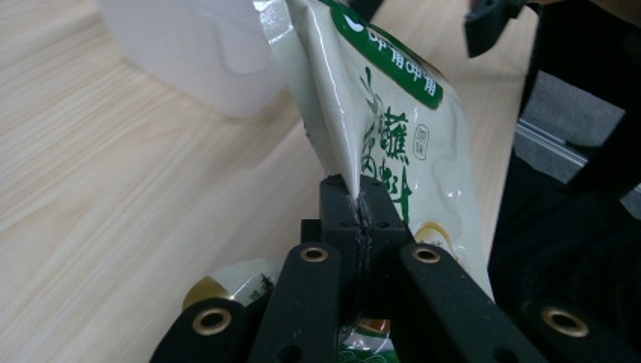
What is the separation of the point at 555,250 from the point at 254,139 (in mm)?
301

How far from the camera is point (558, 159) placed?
1.286 metres

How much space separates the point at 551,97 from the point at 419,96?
173.1 centimetres

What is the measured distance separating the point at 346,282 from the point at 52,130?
23.9cm

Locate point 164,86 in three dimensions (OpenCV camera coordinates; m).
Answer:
(-0.123, -0.074, 0.256)

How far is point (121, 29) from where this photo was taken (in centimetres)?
22.8

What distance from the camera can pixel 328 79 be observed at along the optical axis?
0.094 metres

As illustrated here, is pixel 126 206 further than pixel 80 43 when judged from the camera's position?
No

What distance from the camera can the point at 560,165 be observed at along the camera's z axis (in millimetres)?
1270

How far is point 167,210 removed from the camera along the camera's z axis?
20.3 cm

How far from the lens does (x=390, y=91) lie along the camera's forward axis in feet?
0.437

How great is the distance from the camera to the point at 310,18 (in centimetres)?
9.3

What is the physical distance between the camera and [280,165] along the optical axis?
23.7 centimetres

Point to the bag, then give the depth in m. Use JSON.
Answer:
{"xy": [378, 114], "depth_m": 0.128}

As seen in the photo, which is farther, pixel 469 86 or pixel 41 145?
pixel 469 86

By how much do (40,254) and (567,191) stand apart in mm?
488

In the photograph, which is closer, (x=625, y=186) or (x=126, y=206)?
(x=126, y=206)

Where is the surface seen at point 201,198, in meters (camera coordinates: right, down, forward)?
(-0.077, 0.011, 0.212)
